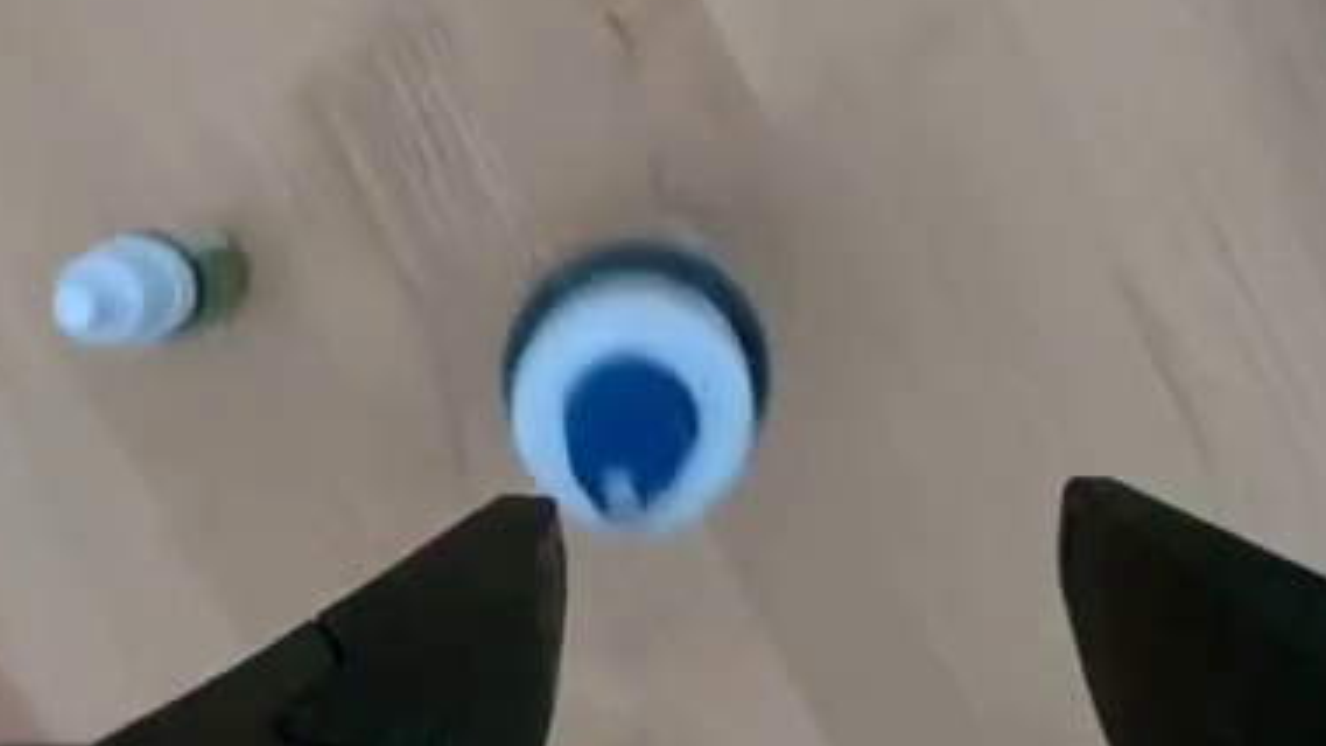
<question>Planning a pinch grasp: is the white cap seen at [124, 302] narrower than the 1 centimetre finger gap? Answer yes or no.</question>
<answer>No.</answer>
